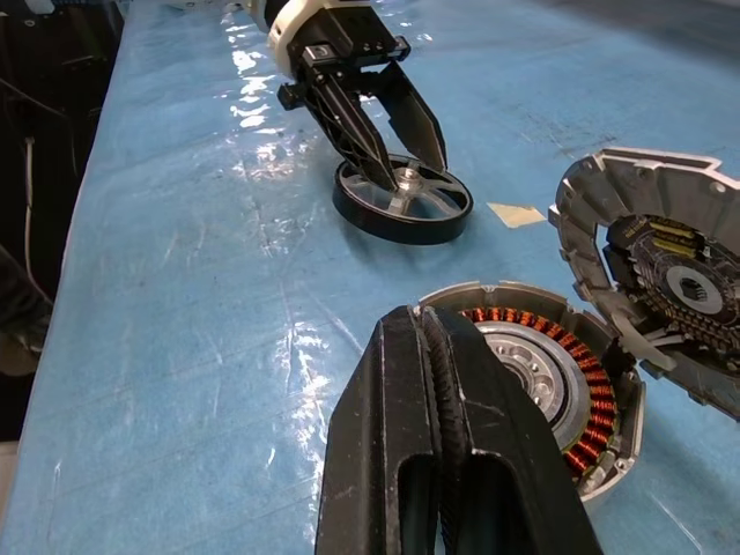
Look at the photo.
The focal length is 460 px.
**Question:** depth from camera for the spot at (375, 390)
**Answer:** About 7.0 cm from the camera.

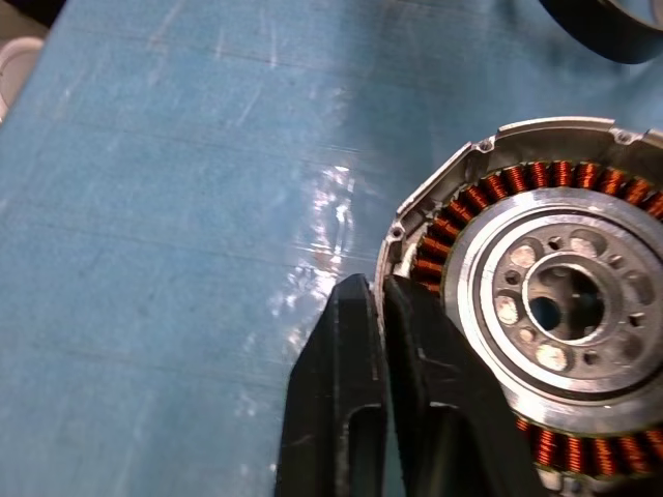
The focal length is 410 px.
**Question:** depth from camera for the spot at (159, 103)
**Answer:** About 14.3 cm from the camera.

